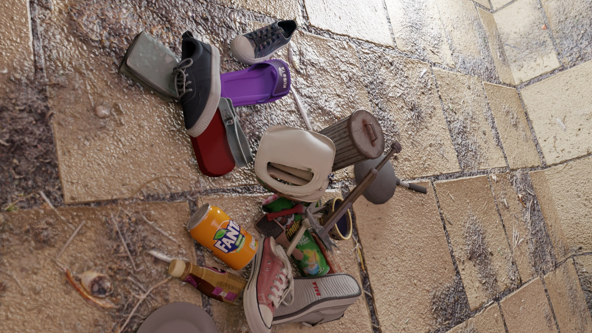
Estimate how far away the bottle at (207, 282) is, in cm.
84.2
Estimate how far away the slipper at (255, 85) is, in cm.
106.5
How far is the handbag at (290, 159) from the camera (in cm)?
100.6
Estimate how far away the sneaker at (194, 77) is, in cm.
88.2
